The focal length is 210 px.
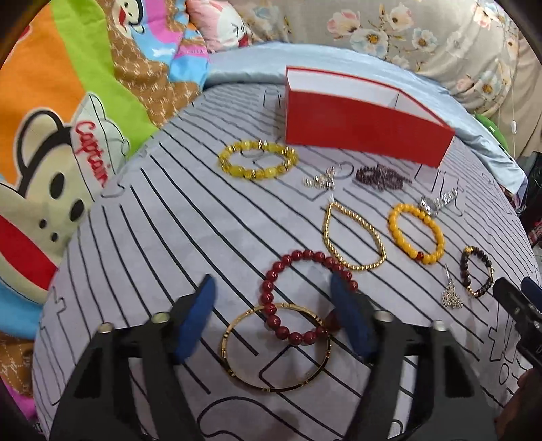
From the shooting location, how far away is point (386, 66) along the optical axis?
738 mm

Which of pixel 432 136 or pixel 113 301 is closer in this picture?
pixel 113 301

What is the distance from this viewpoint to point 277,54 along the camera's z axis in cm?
56.3

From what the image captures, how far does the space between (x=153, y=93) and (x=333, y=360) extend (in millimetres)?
486

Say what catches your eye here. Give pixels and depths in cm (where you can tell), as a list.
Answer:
- silver pendant (451, 295)
- purple bead strand (379, 176)
- cartoon blanket (68, 119)
- dark red bead bracelet (298, 299)
- gold chain (352, 237)
- open red box (366, 119): 18.8 cm

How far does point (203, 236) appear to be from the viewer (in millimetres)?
146

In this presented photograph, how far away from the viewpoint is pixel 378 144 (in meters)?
0.212

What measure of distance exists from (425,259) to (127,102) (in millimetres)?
404

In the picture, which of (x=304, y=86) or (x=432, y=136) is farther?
(x=304, y=86)

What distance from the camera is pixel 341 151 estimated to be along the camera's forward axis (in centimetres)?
22.2

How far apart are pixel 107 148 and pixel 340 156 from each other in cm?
27.4

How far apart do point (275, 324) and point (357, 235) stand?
9.1 cm

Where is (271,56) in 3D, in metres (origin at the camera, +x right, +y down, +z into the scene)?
(0.000, -0.524, 0.518)

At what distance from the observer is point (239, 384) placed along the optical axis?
87 millimetres

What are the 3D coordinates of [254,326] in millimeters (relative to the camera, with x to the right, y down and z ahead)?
(-10, 61, 110)

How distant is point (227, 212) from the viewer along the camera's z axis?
0.161m

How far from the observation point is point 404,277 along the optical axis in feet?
0.421

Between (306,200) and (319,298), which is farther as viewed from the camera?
(306,200)
